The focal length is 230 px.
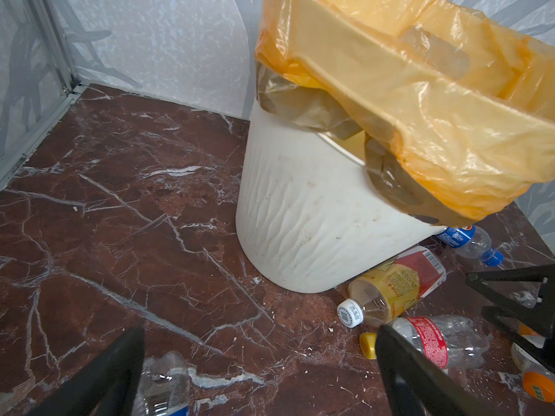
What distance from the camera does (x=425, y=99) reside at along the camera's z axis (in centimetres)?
11.6

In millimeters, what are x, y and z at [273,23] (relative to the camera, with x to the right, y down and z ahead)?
(-3, -109, 147)

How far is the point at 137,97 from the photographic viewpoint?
479 mm

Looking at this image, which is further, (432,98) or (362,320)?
(362,320)

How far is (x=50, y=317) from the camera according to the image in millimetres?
243

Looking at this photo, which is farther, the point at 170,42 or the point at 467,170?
the point at 170,42

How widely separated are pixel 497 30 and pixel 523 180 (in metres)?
0.217

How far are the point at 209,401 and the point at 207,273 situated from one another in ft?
0.447

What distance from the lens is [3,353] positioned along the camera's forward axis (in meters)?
0.217

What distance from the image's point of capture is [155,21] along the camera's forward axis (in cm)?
42.1

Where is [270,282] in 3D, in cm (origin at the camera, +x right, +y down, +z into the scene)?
(-1.3, 10.4, 35.0)

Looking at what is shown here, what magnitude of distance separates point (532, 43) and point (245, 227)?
34.3 centimetres

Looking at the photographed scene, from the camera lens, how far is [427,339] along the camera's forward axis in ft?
1.036

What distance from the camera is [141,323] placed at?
0.269m

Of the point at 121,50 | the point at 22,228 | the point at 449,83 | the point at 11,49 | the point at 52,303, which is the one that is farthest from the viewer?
the point at 121,50

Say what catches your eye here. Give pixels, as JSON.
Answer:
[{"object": "clear blue-labelled bottle", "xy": [162, 385]}]

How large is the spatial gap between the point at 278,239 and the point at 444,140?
178mm

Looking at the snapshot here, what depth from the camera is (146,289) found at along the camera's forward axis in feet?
0.953
